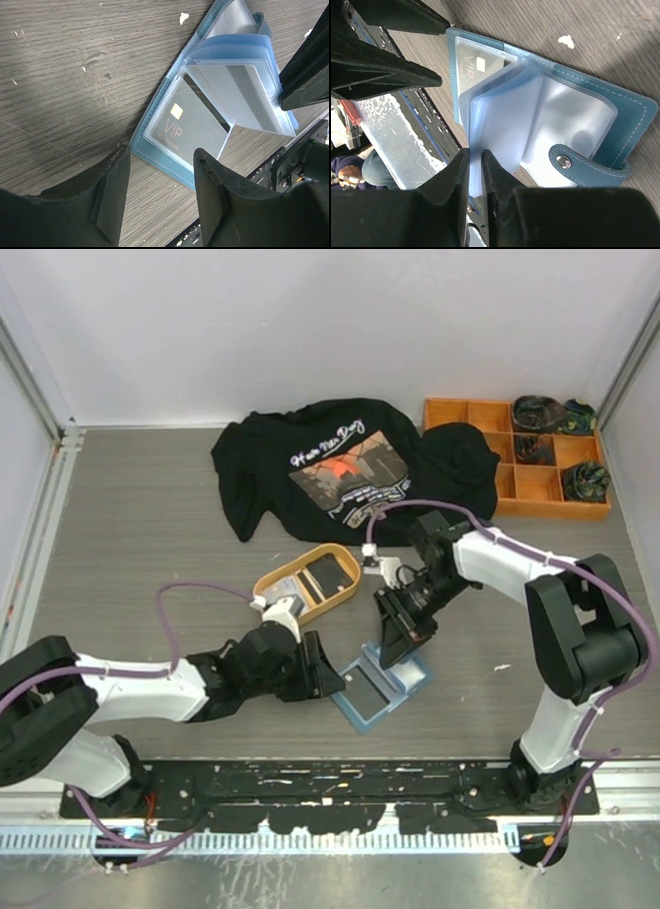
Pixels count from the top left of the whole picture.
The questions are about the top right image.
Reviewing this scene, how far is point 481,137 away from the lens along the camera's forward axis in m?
0.14

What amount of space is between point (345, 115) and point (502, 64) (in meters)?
0.76

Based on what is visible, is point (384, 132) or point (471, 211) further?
point (384, 132)

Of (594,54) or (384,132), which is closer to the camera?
(594,54)

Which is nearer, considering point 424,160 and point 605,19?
point 605,19

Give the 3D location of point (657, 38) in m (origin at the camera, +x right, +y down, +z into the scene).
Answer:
(0.072, -0.038, 0.105)

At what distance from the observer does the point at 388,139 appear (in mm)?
537

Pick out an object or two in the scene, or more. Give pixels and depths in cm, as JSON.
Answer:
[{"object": "cover", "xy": [634, 110], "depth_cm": 12.0}]

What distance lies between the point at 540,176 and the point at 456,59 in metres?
0.12

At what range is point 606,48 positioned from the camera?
0.12 meters

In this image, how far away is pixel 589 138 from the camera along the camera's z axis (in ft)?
0.44

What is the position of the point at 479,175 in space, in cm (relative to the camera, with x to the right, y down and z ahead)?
(-1.1, 3.7, 15.5)

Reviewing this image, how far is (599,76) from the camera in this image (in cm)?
12.9

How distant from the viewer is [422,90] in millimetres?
293

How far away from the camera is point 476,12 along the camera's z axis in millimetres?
167

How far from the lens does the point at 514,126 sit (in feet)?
0.50

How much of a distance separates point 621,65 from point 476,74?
10.4 cm
